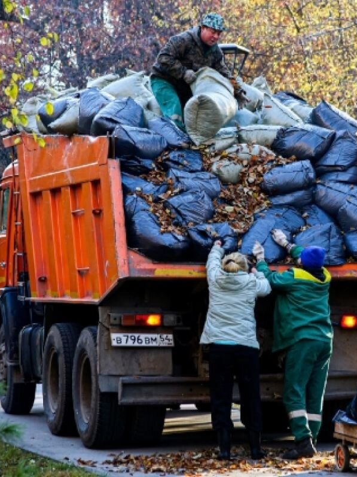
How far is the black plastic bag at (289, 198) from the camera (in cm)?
1553.6
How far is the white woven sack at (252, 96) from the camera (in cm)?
1775.6
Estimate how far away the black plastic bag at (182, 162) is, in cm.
1543.8
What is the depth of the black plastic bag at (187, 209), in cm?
1472.7
